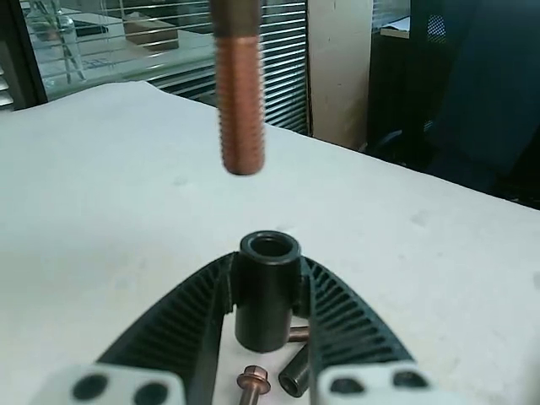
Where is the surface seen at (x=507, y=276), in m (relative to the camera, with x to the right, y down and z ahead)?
(0.194, 0.062, 0.322)

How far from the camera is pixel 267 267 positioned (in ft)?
0.400

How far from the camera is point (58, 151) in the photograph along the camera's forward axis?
49.7cm

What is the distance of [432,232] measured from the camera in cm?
36.9

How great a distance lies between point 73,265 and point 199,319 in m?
0.276

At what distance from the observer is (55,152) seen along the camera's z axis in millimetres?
495

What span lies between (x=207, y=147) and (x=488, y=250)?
1.157 ft

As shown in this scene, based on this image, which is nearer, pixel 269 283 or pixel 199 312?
pixel 199 312

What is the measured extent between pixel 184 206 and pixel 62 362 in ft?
0.611

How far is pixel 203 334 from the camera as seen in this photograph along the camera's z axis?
0.092m

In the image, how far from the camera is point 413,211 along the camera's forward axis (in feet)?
1.304

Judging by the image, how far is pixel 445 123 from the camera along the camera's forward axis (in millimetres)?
652

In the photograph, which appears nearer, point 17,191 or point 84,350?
point 84,350

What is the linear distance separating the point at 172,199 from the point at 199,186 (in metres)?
0.037

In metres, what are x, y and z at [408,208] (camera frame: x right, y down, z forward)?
(0.138, 0.006, 0.400)

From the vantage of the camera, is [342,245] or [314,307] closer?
[314,307]

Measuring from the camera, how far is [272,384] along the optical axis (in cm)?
24.0

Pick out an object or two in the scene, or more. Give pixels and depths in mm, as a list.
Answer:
- black sleeve (269, 296): 127 mm
